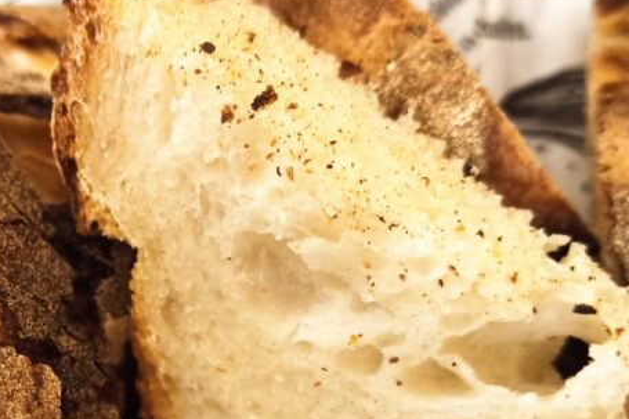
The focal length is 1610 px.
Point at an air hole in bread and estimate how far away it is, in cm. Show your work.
Position in the image: (519, 356)
Edge pixels: (445, 347), (585, 364)
Span in the image = sqrt((585 - 445)**2 + (364 - 347)**2) = 141 px
Real span ~ 2.0 cm
Depth = focal length * real span / span in the image = 1610 * 2.0 / 141 = 22.8 cm
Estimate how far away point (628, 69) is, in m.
0.27
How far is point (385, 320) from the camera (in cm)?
22.2
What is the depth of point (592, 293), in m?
0.22
